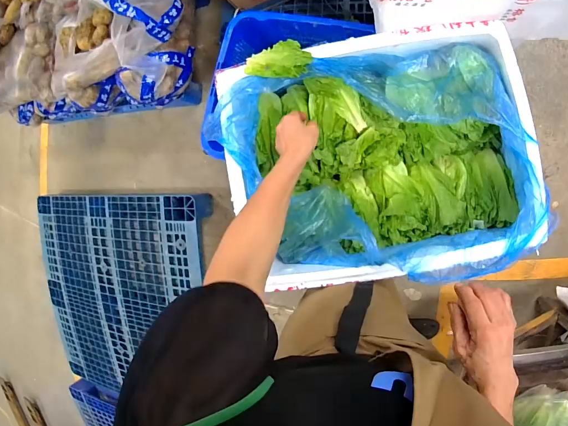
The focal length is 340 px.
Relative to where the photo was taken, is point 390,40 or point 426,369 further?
point 390,40

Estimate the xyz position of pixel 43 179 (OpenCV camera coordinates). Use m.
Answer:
(-1.572, -0.173, 1.797)

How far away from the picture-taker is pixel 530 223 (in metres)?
0.508

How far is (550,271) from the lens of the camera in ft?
3.540

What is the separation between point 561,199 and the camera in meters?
1.076

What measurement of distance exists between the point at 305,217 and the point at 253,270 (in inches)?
12.99

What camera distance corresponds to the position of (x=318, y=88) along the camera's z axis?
24.84 inches

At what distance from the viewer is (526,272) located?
111.7 centimetres

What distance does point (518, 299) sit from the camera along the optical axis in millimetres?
1138

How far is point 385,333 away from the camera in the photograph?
1.419 feet

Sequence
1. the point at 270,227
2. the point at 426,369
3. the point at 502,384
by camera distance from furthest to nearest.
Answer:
1. the point at 270,227
2. the point at 502,384
3. the point at 426,369

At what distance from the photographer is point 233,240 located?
41.7 cm

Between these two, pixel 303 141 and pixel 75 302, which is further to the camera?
pixel 75 302

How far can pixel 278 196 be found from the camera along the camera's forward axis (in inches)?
18.85

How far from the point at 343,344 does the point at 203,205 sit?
101.2cm

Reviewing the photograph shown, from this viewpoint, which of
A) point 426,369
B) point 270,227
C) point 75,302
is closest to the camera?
point 426,369

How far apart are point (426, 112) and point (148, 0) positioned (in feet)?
3.073

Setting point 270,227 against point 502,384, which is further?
point 270,227

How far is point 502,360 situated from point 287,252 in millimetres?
506

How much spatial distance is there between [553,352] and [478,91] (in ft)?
2.525

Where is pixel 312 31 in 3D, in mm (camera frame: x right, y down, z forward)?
(77, -550, 932)

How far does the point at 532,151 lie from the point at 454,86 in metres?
0.202

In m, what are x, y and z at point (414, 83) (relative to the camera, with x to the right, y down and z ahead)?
(0.262, -0.261, 0.617)
